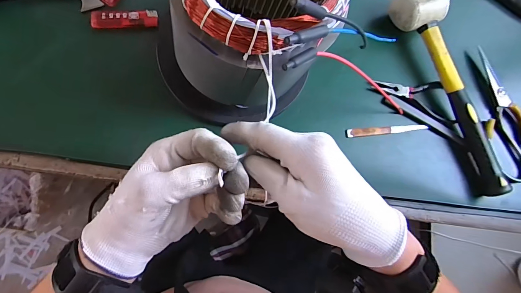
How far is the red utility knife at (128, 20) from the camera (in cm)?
38.5
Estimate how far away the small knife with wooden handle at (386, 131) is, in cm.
39.2
